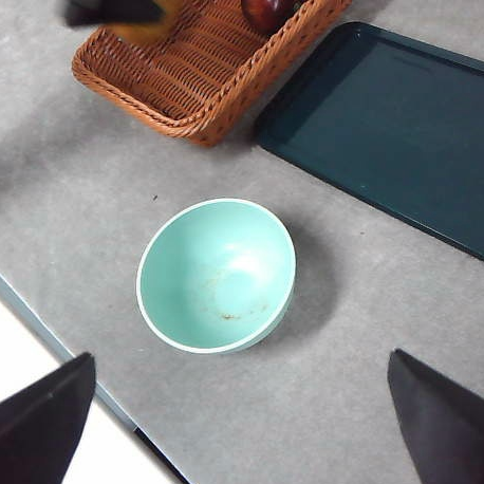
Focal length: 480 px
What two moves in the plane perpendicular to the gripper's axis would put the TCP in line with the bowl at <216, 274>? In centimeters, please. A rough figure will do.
left by 2 cm and down by 9 cm
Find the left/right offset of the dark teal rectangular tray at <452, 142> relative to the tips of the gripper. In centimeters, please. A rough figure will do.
right by 17 cm
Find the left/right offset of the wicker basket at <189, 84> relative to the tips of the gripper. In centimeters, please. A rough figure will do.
left by 5 cm
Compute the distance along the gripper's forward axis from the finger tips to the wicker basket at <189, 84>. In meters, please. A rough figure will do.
about 0.42 m
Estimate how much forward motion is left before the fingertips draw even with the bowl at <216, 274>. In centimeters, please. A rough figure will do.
about 26 cm
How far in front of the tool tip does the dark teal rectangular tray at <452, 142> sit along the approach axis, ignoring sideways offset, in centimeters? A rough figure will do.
about 29 cm
